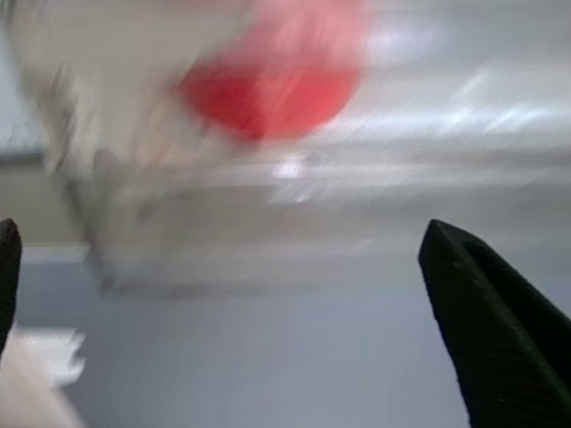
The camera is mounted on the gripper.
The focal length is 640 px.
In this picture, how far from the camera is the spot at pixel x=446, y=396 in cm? 54.3 centimeters
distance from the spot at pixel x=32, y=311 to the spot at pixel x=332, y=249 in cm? 17.4 centimeters
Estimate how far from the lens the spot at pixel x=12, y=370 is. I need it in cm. 63.0 centimeters
